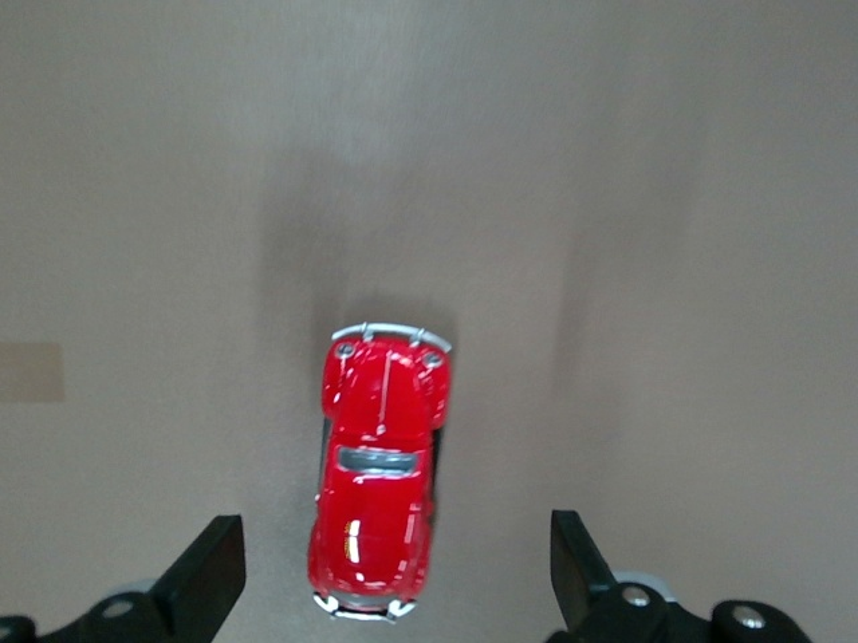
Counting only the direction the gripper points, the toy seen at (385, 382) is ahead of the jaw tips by 0.011 m.
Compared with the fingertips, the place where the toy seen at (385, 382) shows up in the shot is higher.
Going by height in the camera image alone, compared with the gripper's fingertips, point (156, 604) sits lower.
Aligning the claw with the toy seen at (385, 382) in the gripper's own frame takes 0.005 m left and 0.043 m up.
